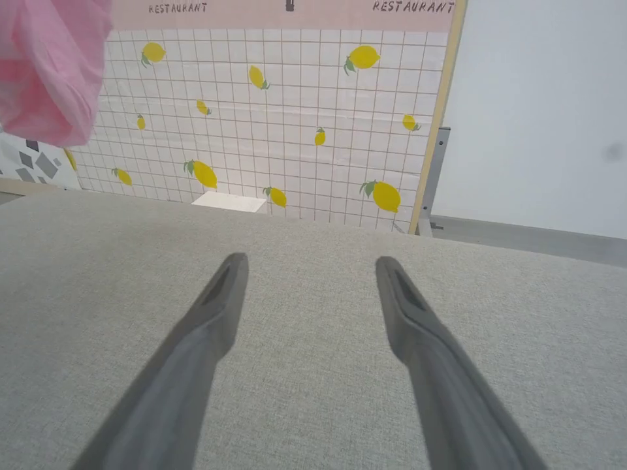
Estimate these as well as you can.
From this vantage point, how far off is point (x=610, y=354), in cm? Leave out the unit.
28
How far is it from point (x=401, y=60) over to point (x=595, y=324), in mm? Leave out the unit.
672
